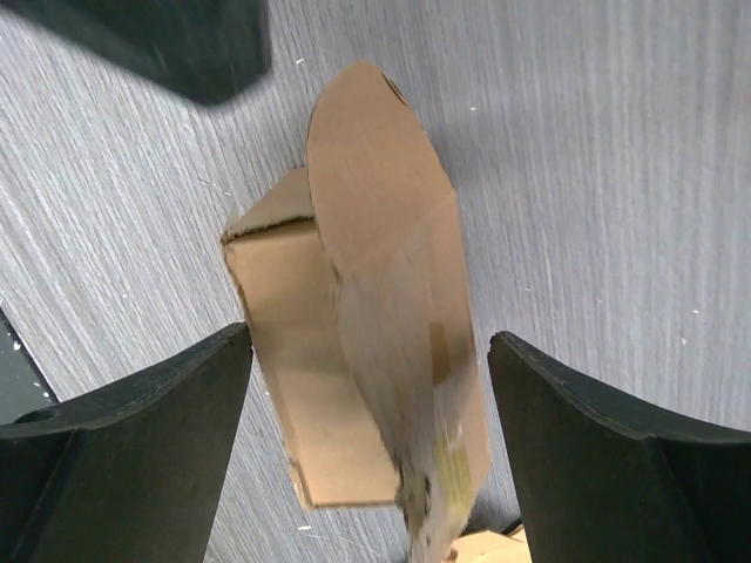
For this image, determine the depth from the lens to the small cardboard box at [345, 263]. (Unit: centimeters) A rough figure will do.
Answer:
9 cm.
